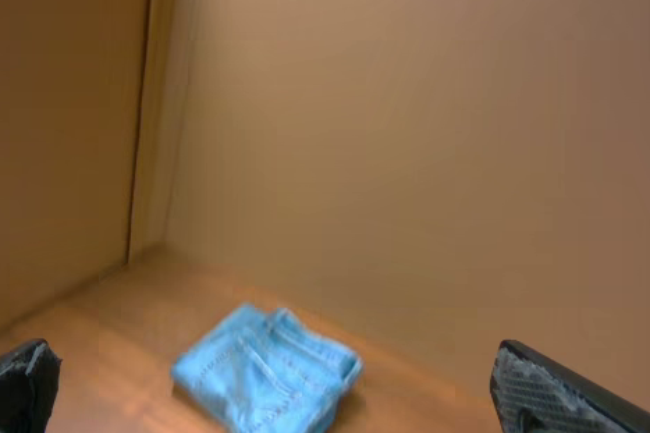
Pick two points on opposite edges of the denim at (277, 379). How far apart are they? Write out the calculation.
True span ≈ 23.0 cm
Opposite edges: (220, 323), (326, 428)
Span in the image = √((326 − 220)² + (428 − 323)²) = 149 px
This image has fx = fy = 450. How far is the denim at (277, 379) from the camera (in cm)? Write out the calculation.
Distance = focal length × true span / span in the image = 450 × 23.0 / 149 = 69.5 cm
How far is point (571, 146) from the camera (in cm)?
61.1
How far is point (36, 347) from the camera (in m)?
0.09
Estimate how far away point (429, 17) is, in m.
0.64
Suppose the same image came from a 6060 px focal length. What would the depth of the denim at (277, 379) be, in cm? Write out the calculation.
Distance = focal length × true span / span in the image = 6060 × 23.0 / 149 = 935.4 cm
